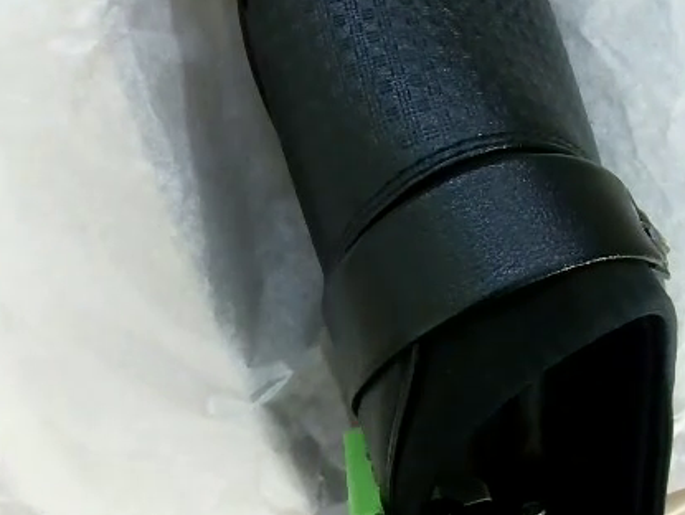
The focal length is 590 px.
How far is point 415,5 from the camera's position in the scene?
0.355ft

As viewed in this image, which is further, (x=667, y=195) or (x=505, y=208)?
(x=667, y=195)

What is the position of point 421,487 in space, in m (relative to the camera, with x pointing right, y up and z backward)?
(0.014, -0.040, -0.098)

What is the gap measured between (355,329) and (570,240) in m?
0.041

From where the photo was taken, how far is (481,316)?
9.3cm

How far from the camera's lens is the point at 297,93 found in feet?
0.394

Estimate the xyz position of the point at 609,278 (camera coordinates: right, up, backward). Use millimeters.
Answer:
(45, -3, -93)

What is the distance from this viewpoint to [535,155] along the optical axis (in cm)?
10.0

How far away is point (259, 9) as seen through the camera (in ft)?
0.405

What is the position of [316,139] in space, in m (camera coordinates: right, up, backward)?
(-0.005, 0.024, -0.118)

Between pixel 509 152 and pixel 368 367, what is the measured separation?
45mm

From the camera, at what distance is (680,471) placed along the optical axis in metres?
0.191

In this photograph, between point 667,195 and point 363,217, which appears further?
point 667,195

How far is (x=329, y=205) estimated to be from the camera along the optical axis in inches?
4.62

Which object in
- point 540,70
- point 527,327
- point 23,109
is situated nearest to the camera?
point 527,327

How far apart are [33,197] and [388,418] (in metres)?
0.148

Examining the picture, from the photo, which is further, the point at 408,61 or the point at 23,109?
the point at 23,109

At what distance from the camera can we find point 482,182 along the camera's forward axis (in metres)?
0.098

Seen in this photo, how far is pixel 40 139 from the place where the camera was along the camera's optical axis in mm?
170

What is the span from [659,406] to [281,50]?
10.9 centimetres

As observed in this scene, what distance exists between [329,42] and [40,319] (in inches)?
6.47

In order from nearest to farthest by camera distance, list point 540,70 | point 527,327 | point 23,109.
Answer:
point 527,327 < point 540,70 < point 23,109
